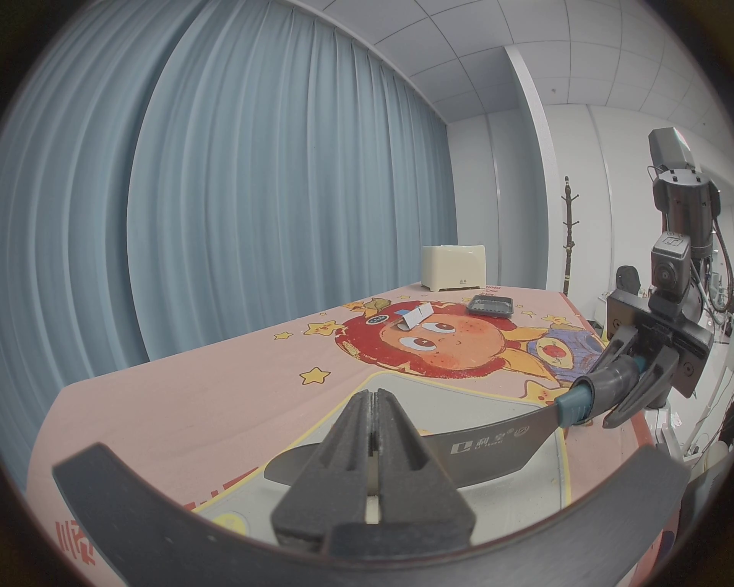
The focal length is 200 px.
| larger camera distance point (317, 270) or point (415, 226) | Point (415, 226). |
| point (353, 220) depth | 1.22 meters. |
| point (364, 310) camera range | 0.50 meters. |
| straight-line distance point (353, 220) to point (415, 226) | 0.80 meters. |
